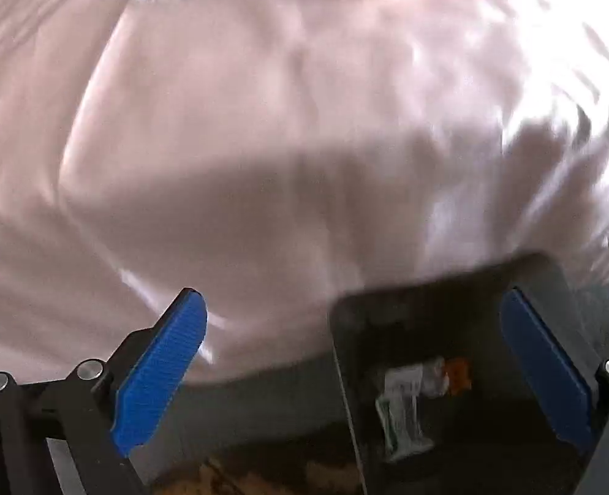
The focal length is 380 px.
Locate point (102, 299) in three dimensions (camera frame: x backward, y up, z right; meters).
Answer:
(-0.197, -0.034, -0.118)

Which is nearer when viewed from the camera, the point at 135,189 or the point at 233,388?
the point at 135,189

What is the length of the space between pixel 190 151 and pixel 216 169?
1.3 cm

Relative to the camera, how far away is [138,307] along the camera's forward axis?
0.207 meters

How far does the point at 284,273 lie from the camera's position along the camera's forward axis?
0.209 meters

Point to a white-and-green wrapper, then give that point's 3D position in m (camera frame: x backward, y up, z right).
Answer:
(405, 404), at (-0.396, -0.183, 0.108)

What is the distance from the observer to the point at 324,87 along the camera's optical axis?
0.477 feet

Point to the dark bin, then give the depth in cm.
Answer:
(355,331), 25.3 cm

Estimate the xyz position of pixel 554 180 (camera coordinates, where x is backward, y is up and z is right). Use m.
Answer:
(-0.175, 0.033, 0.138)

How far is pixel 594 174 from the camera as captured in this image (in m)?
0.173

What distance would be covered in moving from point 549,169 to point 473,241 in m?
0.074

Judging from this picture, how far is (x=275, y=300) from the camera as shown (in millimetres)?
238

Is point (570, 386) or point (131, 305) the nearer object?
point (570, 386)

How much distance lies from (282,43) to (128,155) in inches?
3.51

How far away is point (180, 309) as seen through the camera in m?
0.102

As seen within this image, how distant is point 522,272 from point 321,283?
15.9 centimetres

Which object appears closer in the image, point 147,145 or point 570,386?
point 570,386

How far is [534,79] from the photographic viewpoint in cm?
14.0

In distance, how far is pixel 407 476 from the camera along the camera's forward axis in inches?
14.03

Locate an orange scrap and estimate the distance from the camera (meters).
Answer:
(457, 373), 0.403 meters
